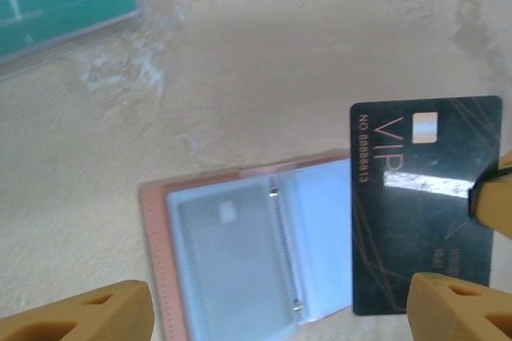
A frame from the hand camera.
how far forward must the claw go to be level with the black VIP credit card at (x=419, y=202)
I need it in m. 0.048
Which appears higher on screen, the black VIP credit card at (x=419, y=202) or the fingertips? the black VIP credit card at (x=419, y=202)
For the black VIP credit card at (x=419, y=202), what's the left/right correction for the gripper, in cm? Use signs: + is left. -5.3
